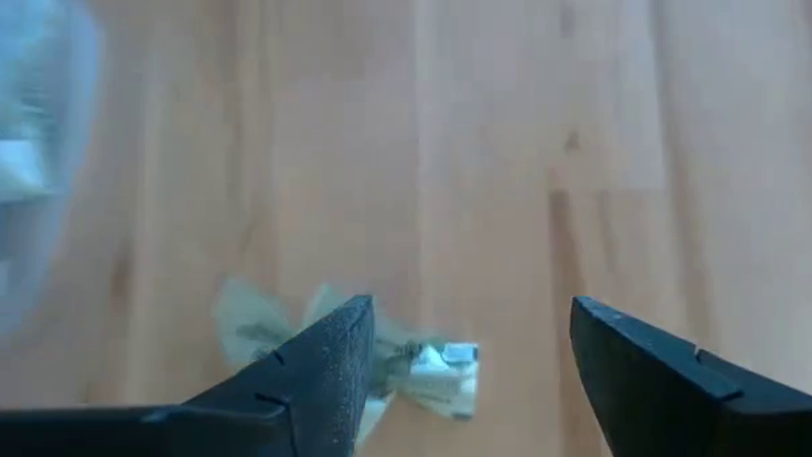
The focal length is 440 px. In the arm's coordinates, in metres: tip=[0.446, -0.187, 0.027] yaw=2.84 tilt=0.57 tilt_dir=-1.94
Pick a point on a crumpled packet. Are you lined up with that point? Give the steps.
Crumpled packet: pixel (428, 363)
Going straight down, the gripper lands at: (463, 316)
Gap right in the picture ≈ -0.011 m
Gap up in the picture ≈ -0.014 m
Picture right, in the arm's axes = (cos(yaw), sin(yaw)) = (cos(2.84), sin(2.84)) = (-0.955, 0.297)
Picture up, in the arm's axes = (-sin(yaw), cos(yaw)) = (-0.297, -0.955)
Move = gap right · picture right + gap up · picture up = -0.011 · (-0.955, 0.297) + (-0.014) · (-0.297, -0.955) = (0.015, 0.010) m
Target = tip + move = (0.446, -0.187) + (0.015, 0.010) = (0.461, -0.177) m
Length of the move = √(0.015² + 0.010²) = 0.018 m
Lined up (within 0.02 m)? 0.018 < 0.02, so yes
